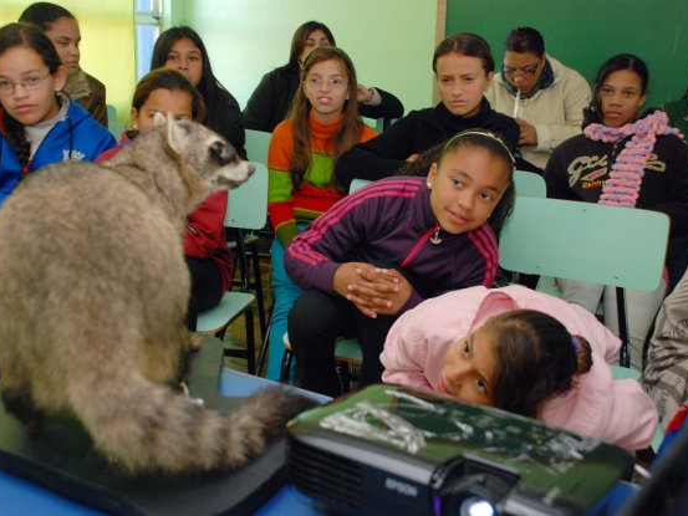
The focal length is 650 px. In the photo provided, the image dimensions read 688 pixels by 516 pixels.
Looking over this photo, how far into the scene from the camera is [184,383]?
81cm

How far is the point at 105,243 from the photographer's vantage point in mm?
589

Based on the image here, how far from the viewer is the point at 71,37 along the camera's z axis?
102 inches

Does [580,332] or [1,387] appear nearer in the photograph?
[1,387]

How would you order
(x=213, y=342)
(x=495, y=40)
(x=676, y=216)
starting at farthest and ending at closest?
(x=495, y=40) > (x=676, y=216) > (x=213, y=342)

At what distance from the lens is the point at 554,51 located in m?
3.77

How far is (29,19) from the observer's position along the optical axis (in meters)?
2.55

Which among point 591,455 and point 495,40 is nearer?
point 591,455

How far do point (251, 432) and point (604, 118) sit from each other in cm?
227

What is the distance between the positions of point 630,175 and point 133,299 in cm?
214

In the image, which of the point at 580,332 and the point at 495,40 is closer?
the point at 580,332

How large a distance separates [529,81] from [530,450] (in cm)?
283

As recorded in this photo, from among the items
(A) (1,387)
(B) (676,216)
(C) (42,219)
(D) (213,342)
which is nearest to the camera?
(C) (42,219)

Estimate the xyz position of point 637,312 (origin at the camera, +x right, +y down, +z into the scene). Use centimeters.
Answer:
(94, 18, 210)

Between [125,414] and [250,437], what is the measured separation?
136 mm

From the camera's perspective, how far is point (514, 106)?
3.21 metres

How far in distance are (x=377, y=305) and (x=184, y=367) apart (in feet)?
2.43

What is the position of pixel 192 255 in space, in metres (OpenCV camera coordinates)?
(-0.41, -0.01, 1.74)

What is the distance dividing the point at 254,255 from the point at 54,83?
4.17ft

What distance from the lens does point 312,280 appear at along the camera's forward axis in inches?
61.8

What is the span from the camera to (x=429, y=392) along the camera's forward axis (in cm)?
71

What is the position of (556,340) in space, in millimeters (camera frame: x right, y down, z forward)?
(287, 111, 879)

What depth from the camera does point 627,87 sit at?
2436mm
